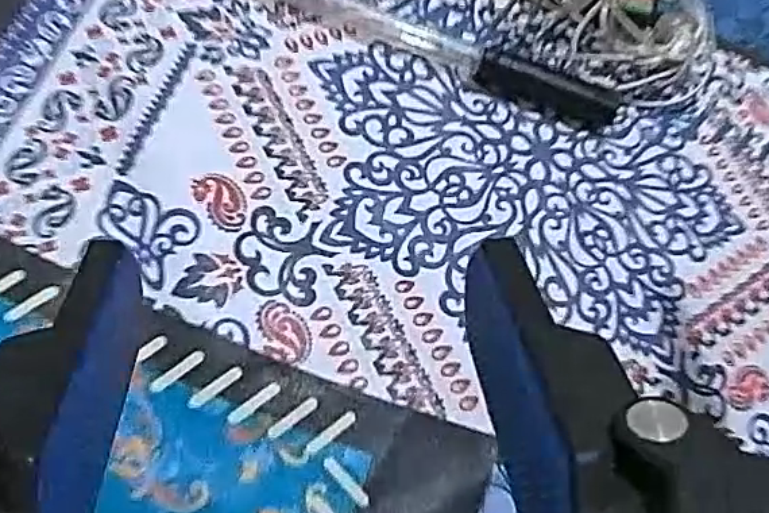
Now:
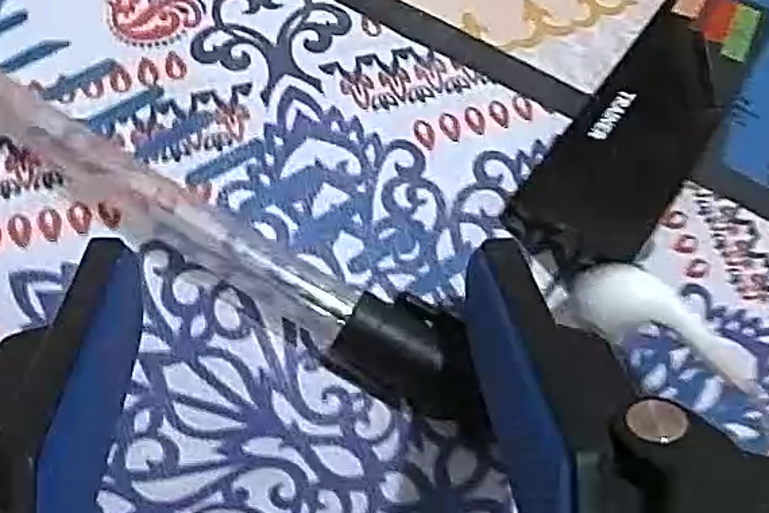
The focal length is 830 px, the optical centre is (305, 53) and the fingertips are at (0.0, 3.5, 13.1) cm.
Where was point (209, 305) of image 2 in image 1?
[410, 66]
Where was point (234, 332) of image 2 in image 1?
[425, 77]
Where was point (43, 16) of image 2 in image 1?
out of view
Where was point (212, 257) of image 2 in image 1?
[407, 44]
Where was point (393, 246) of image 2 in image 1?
[489, 37]
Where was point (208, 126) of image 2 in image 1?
out of view
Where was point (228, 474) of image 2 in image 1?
[440, 140]
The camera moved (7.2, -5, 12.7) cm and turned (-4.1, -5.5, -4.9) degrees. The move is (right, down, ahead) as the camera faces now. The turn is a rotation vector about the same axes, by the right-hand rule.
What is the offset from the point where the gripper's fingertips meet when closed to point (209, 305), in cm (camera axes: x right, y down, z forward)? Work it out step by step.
Match in image 1: (410, 66)
Lens distortion: small
With the camera's turn undone = (410, 66) rotated by (4.1, 5.5, 4.9) degrees = (493, 19)
Shift in y = 19 - 305 = -286 px
Pixels from centre = 19 - 53 = -34 px
Depth = (focal length * move down - pixels from centre * move ahead) / shift = (830 * (-5) - (-34) * 12.7) / (-286) = (-4150 - (-431.8)) / (-286) = -3718.2 / (-286) = 13.0 cm
Right of the camera ~ -1.6 cm
Down from the camera ~ 4.1 cm
From the fingertips = (right, down, depth) - fingertips = (-1.6, 4.1, 13.0) - (0.0, 3.5, 13.1) = (-1.6, 0.6, -0.1) cm
Between the fingers? yes
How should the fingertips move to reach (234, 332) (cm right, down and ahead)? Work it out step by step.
Match in image 1: (425, 77)
Lens distortion: small
With the camera's turn undone = (425, 77) rotated by (4.1, 5.5, 4.9) degrees = (508, 31)
Shift in y = 31 - 332 = -301 px
Pixels from centre = 31 - 53 = -22 px
Depth = (focal length * move down - pixels from centre * move ahead) / shift = (830 * (-5) - (-22) * 12.7) / (-301) = (-4150 - (-279.4)) / (-301) = -3870.6 / (-301) = 12.9 cm
Right of the camera ~ -1.2 cm
Down from the camera ~ 4.5 cm
From the fingertips = (right, down, depth) - fingertips = (-1.2, 4.5, 12.9) - (0.0, 3.5, 13.1) = (-1.2, 1.0, -0.2) cm
Between the fingers? yes
